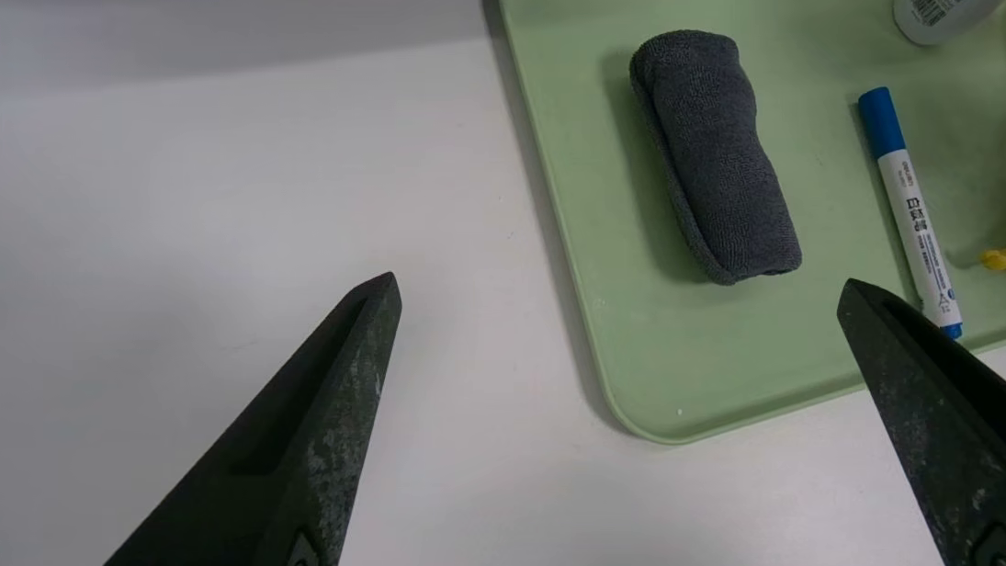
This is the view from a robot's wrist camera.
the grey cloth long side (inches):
4.9
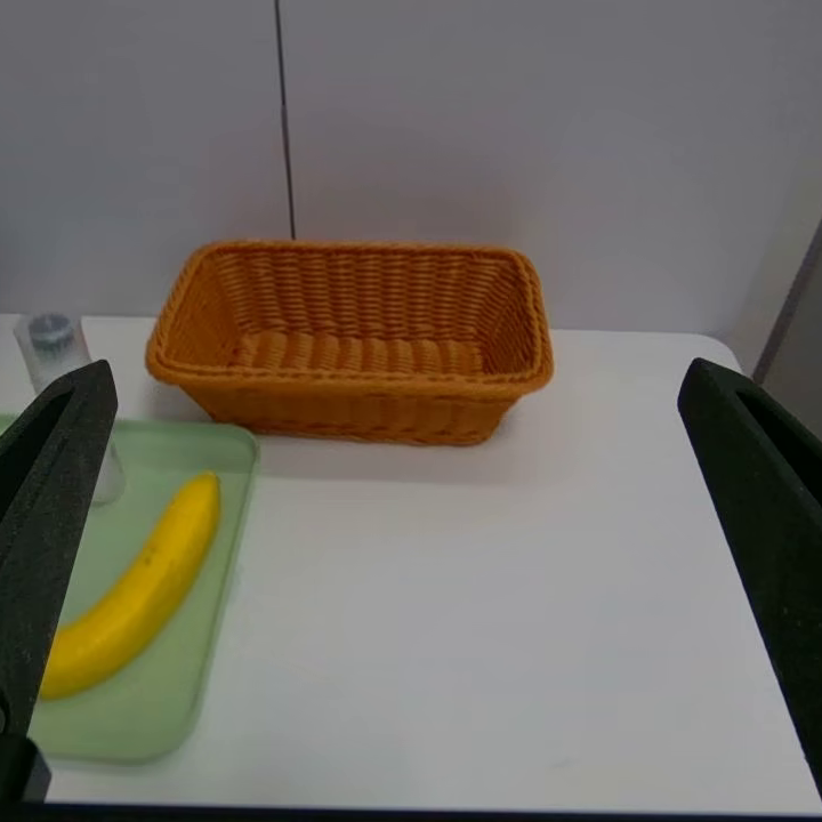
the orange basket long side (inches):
11.2
